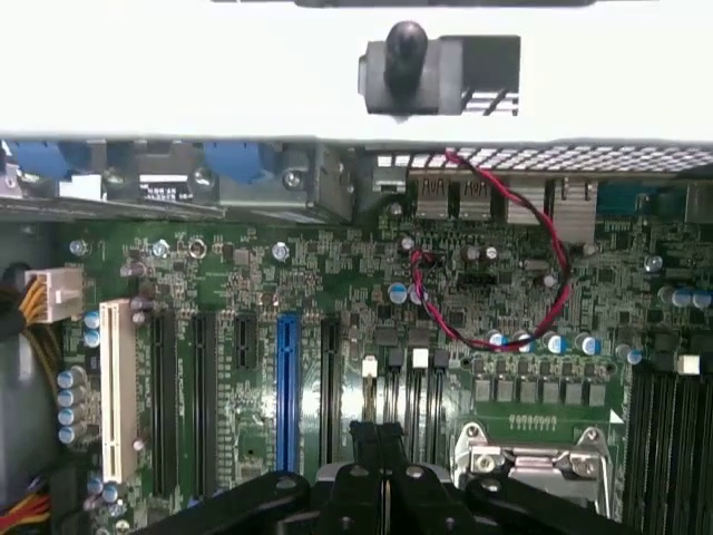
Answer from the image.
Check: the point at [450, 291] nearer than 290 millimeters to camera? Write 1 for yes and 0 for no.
1
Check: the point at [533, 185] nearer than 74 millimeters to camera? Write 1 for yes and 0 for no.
0
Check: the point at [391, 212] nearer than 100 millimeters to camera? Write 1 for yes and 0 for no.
0
